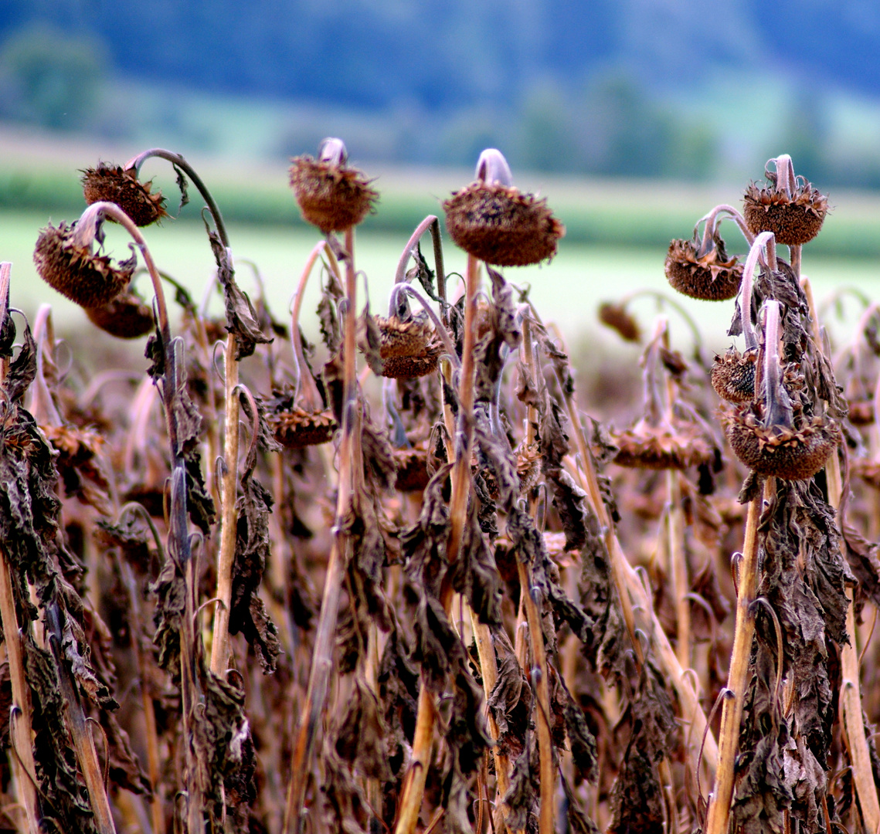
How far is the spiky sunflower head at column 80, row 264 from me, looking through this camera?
168 cm
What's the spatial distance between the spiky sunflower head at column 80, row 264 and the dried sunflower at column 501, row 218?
59 cm
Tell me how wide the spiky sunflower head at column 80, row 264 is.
14 cm
